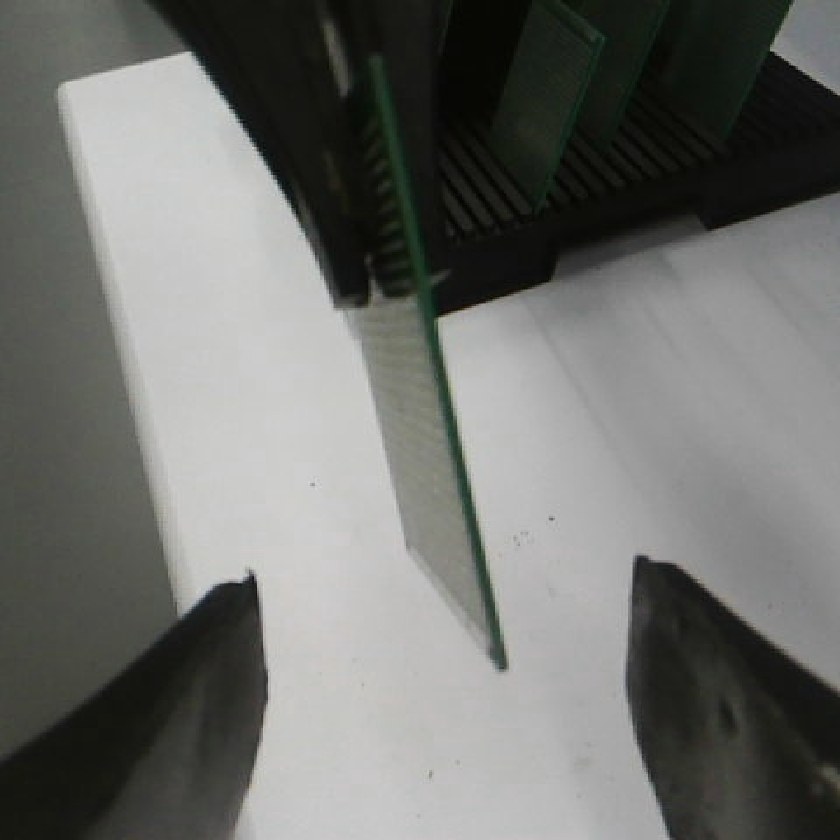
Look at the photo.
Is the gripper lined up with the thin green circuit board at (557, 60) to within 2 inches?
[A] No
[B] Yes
A
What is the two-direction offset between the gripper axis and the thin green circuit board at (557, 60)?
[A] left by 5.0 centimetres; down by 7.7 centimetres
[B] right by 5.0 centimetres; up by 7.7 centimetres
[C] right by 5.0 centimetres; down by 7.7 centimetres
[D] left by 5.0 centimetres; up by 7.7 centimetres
B
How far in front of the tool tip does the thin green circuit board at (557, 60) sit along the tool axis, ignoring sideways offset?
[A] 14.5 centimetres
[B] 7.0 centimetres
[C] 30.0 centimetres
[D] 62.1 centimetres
C
